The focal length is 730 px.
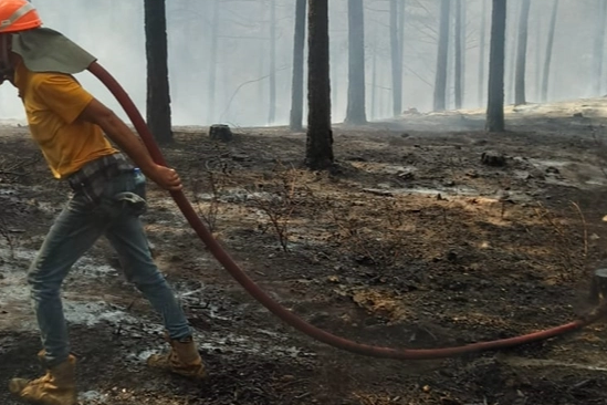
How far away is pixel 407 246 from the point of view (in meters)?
7.32

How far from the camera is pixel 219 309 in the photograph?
18.0 feet

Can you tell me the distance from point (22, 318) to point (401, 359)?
8.40 ft

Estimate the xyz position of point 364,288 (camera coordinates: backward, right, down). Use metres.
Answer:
(-6.14, 0.51, 0.72)

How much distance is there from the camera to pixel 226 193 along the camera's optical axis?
348 inches

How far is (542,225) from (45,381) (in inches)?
237

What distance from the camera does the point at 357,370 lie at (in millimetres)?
4689

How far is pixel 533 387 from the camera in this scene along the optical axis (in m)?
4.68

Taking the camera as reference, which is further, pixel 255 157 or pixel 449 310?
pixel 255 157

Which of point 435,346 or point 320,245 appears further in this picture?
point 320,245

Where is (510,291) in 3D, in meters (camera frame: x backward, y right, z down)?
(-6.36, 1.80, 0.78)

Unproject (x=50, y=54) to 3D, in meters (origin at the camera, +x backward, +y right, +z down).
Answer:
(-3.62, -1.27, -0.74)

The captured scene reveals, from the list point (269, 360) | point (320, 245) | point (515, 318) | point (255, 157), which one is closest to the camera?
point (269, 360)

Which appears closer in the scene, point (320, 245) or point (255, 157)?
point (320, 245)

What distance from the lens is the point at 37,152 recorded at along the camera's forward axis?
384 inches

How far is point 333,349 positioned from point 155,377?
1258mm

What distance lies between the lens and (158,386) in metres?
4.22

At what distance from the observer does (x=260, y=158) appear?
1122 cm

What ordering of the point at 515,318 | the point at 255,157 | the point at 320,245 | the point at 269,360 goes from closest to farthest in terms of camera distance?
the point at 269,360, the point at 515,318, the point at 320,245, the point at 255,157

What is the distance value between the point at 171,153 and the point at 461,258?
206 inches

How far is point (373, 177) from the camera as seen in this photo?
34.3 ft

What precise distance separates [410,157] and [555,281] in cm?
603

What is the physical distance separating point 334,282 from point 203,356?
1.84 metres
